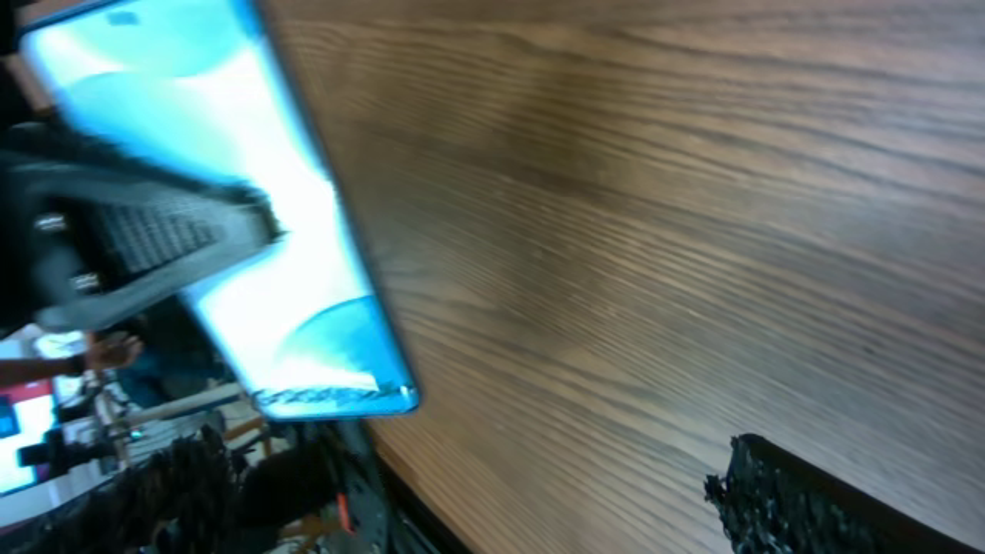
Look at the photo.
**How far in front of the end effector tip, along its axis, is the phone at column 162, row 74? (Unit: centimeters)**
7.3 centimeters

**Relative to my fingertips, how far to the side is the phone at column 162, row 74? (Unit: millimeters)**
89 millimeters left

